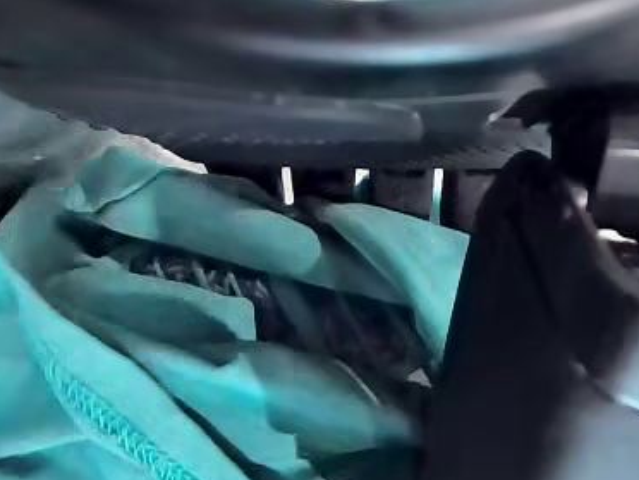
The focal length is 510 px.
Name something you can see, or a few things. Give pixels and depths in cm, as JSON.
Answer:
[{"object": "teal folds", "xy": [110, 400], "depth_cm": 8.9}]

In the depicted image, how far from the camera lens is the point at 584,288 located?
0.152 feet

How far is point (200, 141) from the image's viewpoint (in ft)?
0.247

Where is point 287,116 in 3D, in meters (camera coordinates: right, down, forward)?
(-0.004, -0.015, 0.065)

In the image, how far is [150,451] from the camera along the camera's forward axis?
89 millimetres

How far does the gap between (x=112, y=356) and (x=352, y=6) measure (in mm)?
67

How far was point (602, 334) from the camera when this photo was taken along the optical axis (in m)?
0.045

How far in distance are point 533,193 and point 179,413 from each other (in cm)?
6.5

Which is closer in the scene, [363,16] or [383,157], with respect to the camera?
[363,16]

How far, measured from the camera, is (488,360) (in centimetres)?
6.1

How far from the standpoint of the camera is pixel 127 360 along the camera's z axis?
0.288 ft

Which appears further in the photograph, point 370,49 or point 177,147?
point 177,147

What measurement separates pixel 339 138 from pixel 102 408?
6.0 cm

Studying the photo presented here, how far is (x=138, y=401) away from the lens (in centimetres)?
8.8

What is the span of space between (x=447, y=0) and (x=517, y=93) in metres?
0.015

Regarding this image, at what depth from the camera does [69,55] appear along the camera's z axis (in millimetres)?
58

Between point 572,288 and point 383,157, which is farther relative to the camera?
point 383,157

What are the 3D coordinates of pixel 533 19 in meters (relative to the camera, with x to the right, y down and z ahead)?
(0.021, -0.021, 0.049)
